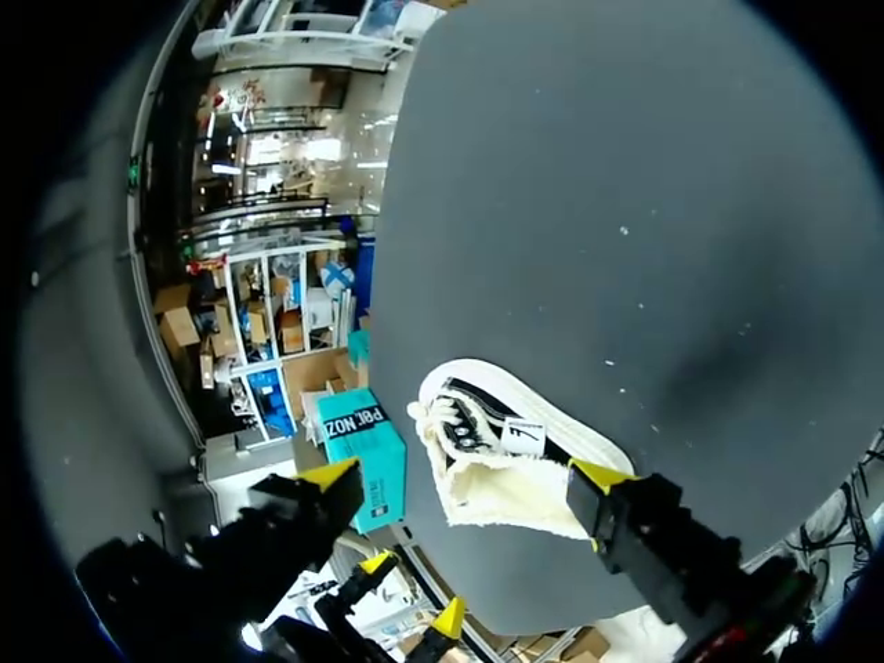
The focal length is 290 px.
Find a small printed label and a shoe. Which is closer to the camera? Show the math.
Small printed label: at (522, 435), depth: about 21.9 cm
Shoe: at (489, 484), depth: about 25.5 cm
Depths: 21.9 < 25.5
Closer to the camera: small printed label
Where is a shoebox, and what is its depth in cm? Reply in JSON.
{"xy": [357, 428], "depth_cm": 59.2}
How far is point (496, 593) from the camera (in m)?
0.411
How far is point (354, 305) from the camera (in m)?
2.332
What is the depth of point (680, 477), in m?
0.155
